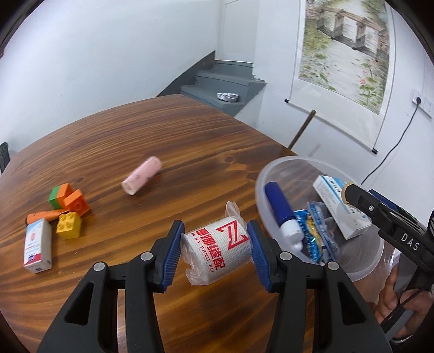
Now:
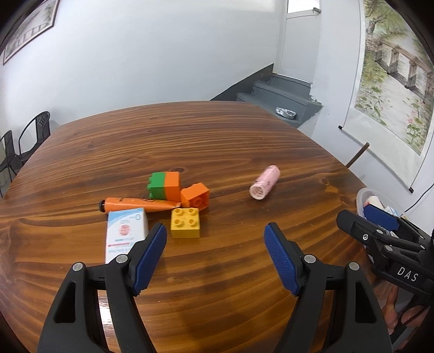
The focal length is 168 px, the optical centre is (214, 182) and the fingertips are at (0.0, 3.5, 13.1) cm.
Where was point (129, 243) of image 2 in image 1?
[34, 246]
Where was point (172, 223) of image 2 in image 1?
[58, 227]
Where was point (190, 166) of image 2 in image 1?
[89, 173]
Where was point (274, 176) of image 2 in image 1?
[149, 167]
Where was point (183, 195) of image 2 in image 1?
[65, 202]
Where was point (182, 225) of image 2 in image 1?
[62, 227]
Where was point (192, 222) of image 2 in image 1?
[68, 224]
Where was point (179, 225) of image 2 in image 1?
[60, 228]
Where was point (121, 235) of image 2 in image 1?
[31, 241]
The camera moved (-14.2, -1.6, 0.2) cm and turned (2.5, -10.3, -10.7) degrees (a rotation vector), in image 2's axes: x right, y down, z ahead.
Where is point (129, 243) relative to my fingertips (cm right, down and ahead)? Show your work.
Same point in image 1: (34, 246)
Lens distortion: too large to triangulate
Depth by eye ≈ 14.3 cm
Right of the camera ≈ -8.4 cm
Down from the camera ≈ 6.1 cm
From the fingertips = (right, down, depth) - fingertips = (-8.4, 6.1, 14.3) - (0.0, 3.5, 13.1) = (-8.4, 2.6, 1.2) cm
Between the fingers? no
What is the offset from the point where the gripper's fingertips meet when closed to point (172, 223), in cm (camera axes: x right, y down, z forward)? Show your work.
Same point in image 1: (58, 227)
Lens distortion: too large to triangulate
Depth by eye ≈ 17.7 cm
Right of the camera ≈ -4.6 cm
Down from the camera ≈ 4.6 cm
From the fingertips = (right, down, depth) - fingertips = (-4.6, 4.6, 17.7) - (0.0, 3.5, 13.1) = (-4.6, 1.1, 4.6) cm
Between the fingers? no
